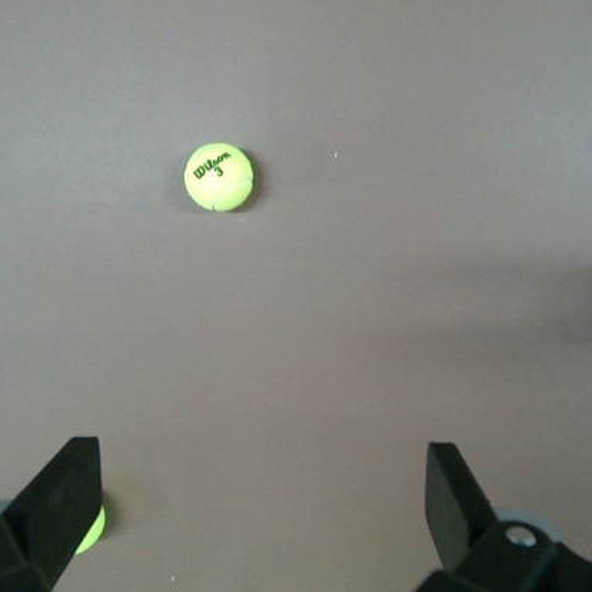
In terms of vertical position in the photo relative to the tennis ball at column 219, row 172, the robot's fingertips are further down.
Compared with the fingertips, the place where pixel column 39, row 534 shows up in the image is lower.
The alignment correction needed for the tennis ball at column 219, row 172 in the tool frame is 6.8 cm left and 11.7 cm up.
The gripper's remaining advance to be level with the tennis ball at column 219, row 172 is 38.7 cm.
